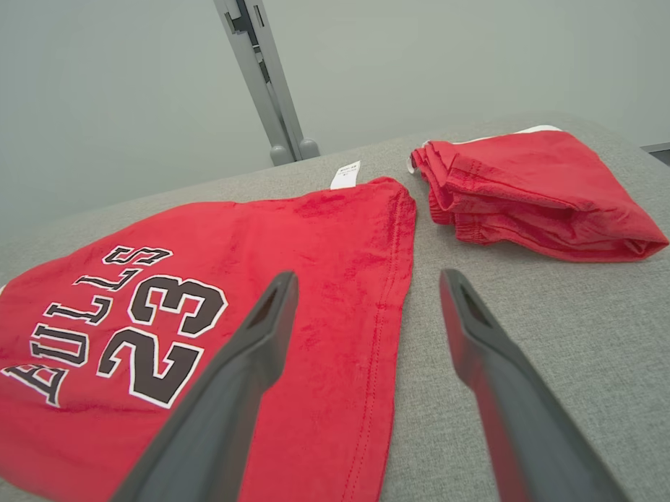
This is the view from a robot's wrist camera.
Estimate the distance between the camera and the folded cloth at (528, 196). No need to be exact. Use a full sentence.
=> By my estimate, the folded cloth at (528, 196) is 9 inches from the camera.
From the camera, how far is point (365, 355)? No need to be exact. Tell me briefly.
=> Point (365, 355) sits 9 inches from the camera.
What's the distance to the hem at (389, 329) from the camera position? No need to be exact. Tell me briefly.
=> The hem at (389, 329) is at a depth of 9 inches.
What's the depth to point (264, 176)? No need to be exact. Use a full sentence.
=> Relative to the camera, point (264, 176) sits at a depth of 18 inches.
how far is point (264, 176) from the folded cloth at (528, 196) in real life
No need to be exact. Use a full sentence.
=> The distance separating the folded cloth at (528, 196) and point (264, 176) is roughly 13 inches.
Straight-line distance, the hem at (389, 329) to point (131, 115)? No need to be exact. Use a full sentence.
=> The distance separating the hem at (389, 329) and point (131, 115) is roughly 31 inches.
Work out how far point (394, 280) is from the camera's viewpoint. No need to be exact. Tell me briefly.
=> The camera's distance to point (394, 280) comes out to 10 inches.
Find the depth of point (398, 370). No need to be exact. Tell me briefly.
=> The camera's distance to point (398, 370) comes out to 9 inches.
